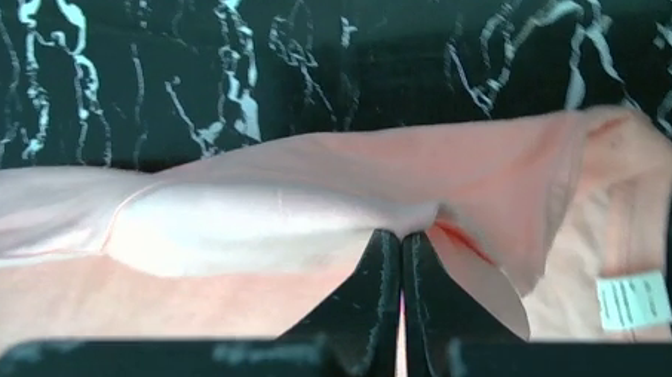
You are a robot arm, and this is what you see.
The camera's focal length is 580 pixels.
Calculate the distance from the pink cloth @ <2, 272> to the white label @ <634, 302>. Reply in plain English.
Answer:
Close to 457 millimetres.
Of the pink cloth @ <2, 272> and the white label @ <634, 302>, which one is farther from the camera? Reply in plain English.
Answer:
It would be the pink cloth.
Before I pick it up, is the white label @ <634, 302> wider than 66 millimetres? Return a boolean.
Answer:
false
